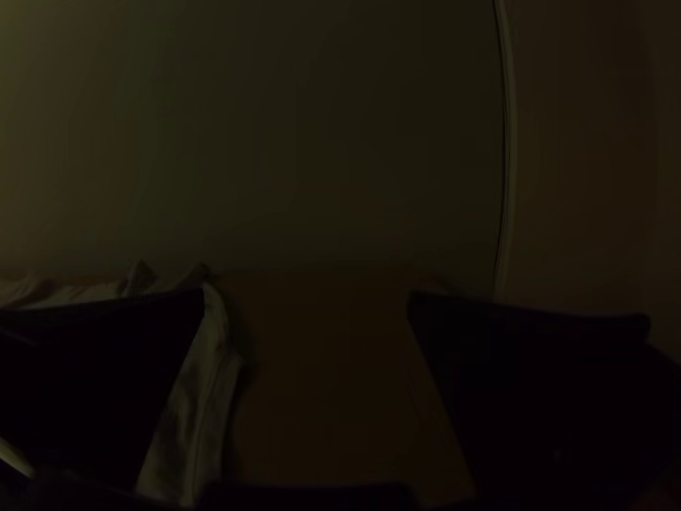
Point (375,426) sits 23.8 cm from the camera.
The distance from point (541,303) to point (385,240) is 42.4 cm.
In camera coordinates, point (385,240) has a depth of 64.2 cm.
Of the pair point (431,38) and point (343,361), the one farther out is point (431,38).
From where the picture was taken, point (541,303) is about 66.8 cm away.
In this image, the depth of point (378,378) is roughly 29.6 cm.
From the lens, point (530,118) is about 59.1 cm away.
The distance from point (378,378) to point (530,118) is 63.9 cm.
